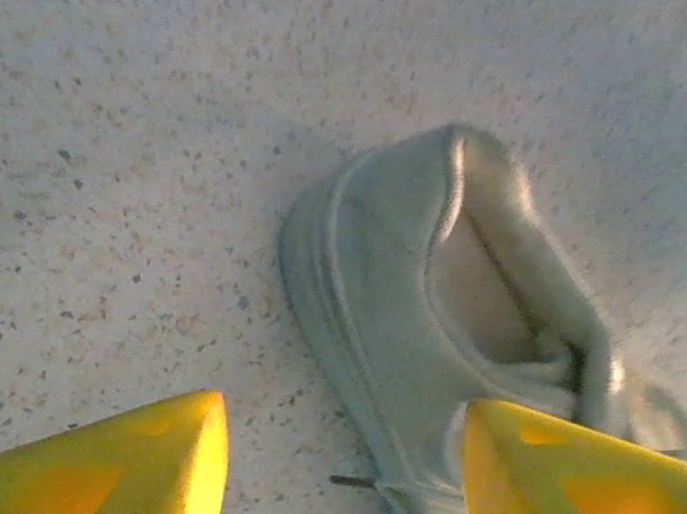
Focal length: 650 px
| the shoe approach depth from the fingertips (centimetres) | 8.4 |
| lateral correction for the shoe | right |
